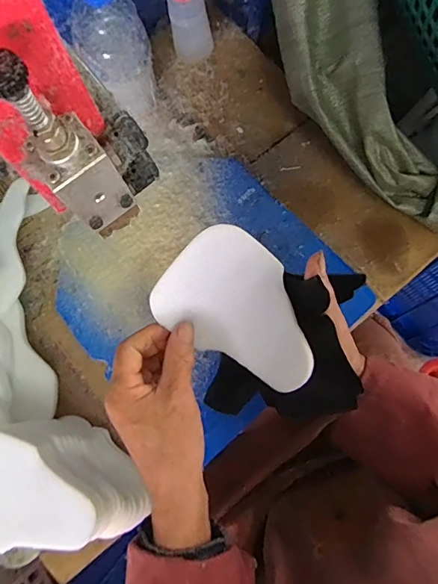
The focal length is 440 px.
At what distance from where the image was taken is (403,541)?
31.4cm

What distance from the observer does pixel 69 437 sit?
45.5cm

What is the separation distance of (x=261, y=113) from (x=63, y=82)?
41.1 cm

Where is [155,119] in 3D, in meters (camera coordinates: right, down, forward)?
(-0.085, -0.231, 0.591)

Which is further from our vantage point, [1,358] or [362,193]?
[362,193]

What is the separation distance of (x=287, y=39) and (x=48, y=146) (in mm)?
372

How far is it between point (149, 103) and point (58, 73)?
39.1cm

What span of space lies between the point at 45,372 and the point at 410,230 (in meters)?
0.466

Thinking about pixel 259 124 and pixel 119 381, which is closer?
pixel 119 381

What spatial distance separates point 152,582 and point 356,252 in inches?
15.84

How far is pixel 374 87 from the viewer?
17.80 inches

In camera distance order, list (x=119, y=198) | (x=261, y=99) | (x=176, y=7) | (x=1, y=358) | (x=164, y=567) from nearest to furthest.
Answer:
(x=119, y=198) → (x=164, y=567) → (x=1, y=358) → (x=176, y=7) → (x=261, y=99)

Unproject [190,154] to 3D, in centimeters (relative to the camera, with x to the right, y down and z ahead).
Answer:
(-3.8, -17.9, 57.6)

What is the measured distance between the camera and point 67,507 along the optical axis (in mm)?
408

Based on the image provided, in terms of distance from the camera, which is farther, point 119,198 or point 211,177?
point 211,177

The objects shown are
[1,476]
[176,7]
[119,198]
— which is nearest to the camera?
[119,198]

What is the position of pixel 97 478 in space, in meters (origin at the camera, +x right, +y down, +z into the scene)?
(-0.120, 0.184, 0.434)

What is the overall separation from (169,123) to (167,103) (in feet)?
0.098

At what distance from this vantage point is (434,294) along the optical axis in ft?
3.179

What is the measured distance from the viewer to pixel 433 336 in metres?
1.124

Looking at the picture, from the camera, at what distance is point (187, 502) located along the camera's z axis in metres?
0.313

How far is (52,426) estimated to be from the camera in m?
0.459

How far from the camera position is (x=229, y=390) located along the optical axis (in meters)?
0.376
